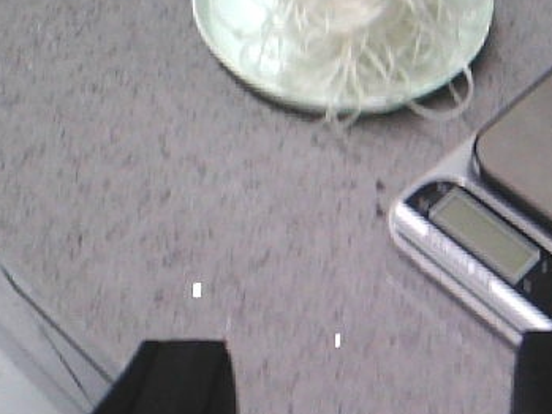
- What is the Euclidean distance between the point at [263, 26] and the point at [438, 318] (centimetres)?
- 19.5 cm or so.
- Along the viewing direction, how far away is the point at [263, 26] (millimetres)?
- 450 mm or so.
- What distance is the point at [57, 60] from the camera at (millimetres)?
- The camera is 473 mm from the point at [57, 60].
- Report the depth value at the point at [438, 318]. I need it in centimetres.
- Maybe 37.7 cm.
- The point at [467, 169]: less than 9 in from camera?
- no
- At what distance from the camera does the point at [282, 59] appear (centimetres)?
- Roughly 44.2 cm.
